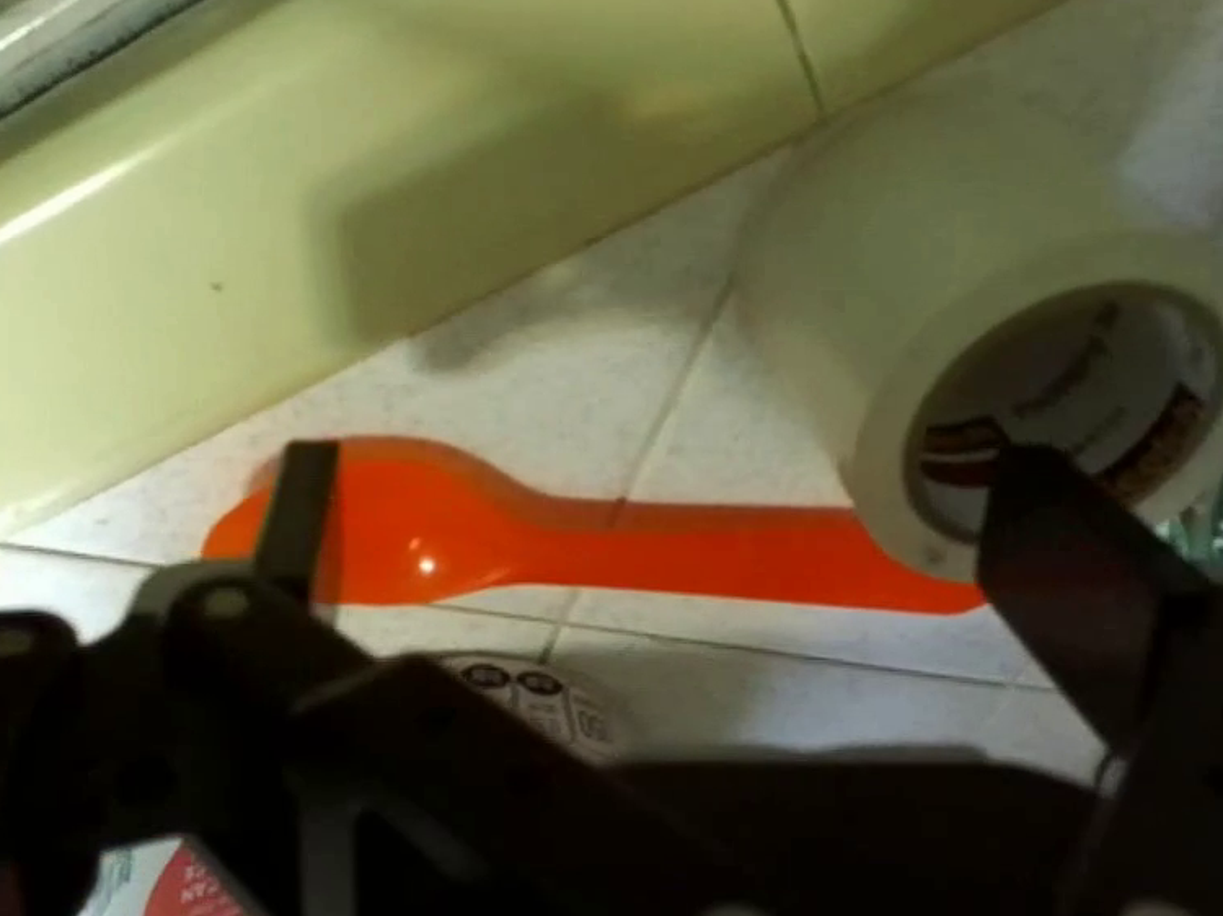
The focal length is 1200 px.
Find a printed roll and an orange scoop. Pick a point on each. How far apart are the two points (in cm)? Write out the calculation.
Printed roll: pixel (980, 308), depth ≈ 14.6 cm
Orange scoop: pixel (444, 532), depth ≈ 20.4 cm
Offset across the image ≈ 7.4 cm
Depth offset = 20.4 - 14.6 = 5.8 cm
Distance = √(offset across the image² + depth offset²) = √(7.4² + 5.8²) = 9.4 cm
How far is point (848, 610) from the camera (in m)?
0.249
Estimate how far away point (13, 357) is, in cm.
18.4
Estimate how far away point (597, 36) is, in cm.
16.7
